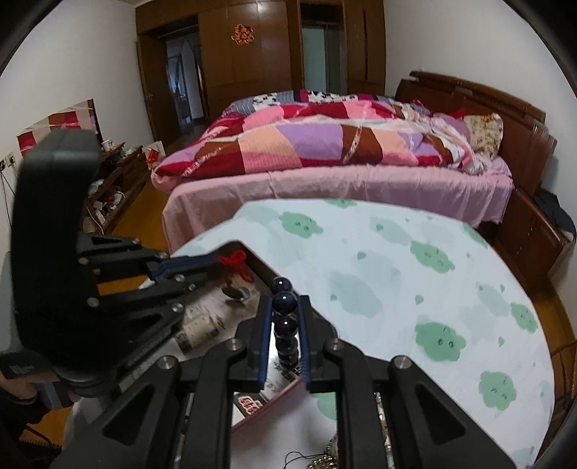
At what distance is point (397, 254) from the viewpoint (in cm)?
25.8

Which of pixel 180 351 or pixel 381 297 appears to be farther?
pixel 381 297

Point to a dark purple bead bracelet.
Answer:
[285, 303]

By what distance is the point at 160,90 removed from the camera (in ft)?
7.991

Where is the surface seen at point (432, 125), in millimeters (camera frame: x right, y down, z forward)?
(937, -748, 976)

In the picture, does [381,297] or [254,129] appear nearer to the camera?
[381,297]

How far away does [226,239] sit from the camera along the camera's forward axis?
295mm

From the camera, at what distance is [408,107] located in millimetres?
1230

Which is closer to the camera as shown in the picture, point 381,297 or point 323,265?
point 381,297

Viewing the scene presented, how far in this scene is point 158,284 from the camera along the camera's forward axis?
0.119m

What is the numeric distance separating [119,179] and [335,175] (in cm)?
184.0

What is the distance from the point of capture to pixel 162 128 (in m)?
2.736

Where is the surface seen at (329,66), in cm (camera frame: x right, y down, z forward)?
(77.6, -290.3, 264.5)

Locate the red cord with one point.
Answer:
[236,263]

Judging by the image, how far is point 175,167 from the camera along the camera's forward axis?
2.482 feet

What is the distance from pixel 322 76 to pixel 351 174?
343.7 cm

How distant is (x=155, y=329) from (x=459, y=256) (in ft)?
1.144

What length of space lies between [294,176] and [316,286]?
600 millimetres

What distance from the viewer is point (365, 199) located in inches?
31.46
